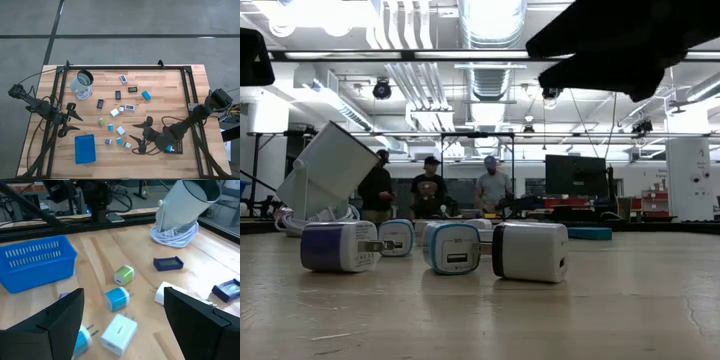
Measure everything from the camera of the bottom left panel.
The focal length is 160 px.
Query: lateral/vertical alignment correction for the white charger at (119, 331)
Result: left 0.1 cm, then down 10.5 cm
